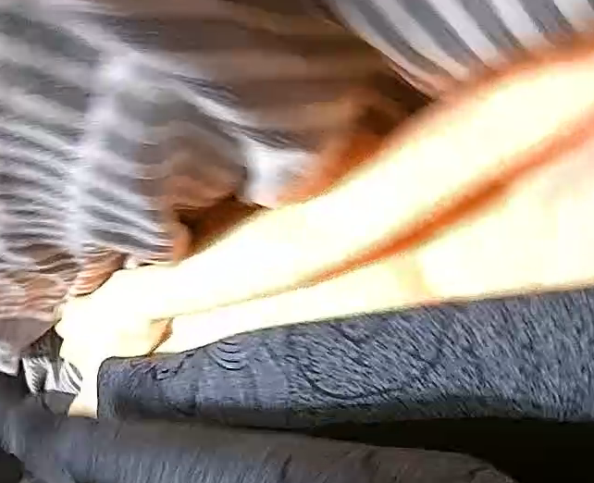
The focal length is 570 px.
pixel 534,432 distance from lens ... 122 millimetres
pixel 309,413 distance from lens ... 186 millimetres
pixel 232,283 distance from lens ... 216 millimetres
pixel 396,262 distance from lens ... 161 millimetres
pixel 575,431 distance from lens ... 114 millimetres
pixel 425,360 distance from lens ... 149 millimetres
